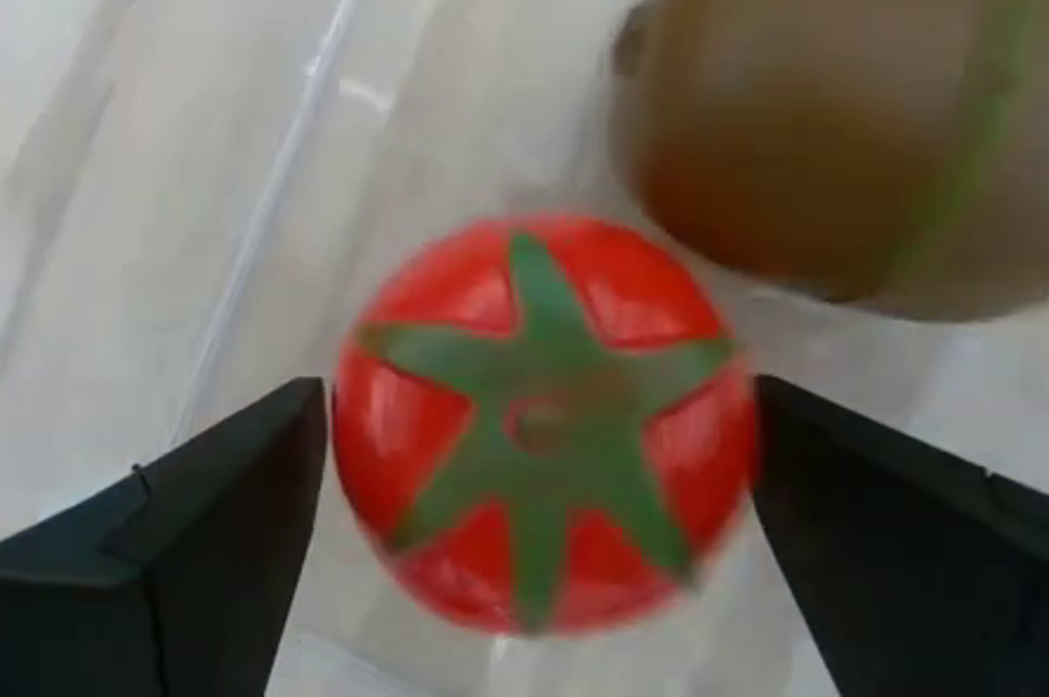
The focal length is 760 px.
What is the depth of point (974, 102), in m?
0.076
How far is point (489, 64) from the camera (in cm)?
13.1
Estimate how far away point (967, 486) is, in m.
0.070
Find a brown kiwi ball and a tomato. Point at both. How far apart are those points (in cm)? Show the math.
Brown kiwi ball: pixel (795, 45), depth ≈ 7.7 cm
Tomato: pixel (543, 406), depth ≈ 8.3 cm
Offset across the image ≈ 4.5 cm
Depth offset = 8.3 − 7.7 = 0.6 cm
Straight-line distance = √(offset across the image² + depth offset²) = √(4.5² + 0.6²) = 4.5 cm
